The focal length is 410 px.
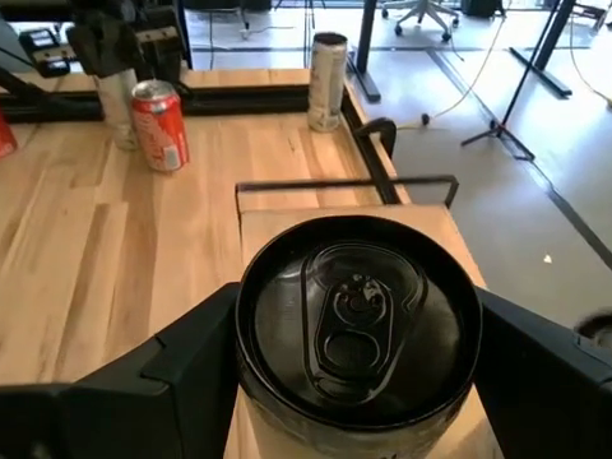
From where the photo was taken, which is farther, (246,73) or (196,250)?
(246,73)

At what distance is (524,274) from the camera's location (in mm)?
1632

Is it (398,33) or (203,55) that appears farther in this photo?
(398,33)

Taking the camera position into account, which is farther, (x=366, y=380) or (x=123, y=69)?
(x=123, y=69)

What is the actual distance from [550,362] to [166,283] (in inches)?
18.99

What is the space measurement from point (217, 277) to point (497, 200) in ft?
5.853

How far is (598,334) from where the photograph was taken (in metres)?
0.127

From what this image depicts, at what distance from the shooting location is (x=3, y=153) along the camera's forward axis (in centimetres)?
63.8

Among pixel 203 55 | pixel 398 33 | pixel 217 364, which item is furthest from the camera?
pixel 398 33

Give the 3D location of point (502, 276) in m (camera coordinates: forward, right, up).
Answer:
(1.622, 0.791, -0.186)

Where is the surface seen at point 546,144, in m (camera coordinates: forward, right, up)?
(2.314, 1.386, 0.489)

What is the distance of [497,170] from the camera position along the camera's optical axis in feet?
6.983

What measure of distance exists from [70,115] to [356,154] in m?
0.496

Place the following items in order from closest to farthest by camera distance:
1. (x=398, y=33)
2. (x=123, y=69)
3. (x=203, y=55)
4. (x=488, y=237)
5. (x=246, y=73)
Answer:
(x=123, y=69)
(x=246, y=73)
(x=488, y=237)
(x=203, y=55)
(x=398, y=33)

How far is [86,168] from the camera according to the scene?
0.643m

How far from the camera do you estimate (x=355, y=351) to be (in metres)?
0.088

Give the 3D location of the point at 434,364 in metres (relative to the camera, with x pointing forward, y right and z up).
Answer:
(0.088, 0.028, -0.029)

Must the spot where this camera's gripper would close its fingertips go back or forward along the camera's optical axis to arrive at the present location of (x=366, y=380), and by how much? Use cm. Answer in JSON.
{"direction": "back", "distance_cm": 2.4}

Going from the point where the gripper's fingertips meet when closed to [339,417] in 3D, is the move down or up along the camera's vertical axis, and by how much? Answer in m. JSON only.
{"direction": "down", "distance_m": 0.019}

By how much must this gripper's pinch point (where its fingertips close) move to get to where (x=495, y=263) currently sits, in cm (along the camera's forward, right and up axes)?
(155.7, 76.4, -12.0)

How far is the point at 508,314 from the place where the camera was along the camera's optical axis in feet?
0.279

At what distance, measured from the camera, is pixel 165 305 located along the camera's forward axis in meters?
0.480

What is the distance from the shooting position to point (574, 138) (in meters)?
2.385

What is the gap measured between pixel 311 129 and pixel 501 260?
1.264 meters

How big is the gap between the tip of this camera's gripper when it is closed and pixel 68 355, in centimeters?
42.9

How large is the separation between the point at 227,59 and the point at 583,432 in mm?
3104

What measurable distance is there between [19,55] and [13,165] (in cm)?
33.6
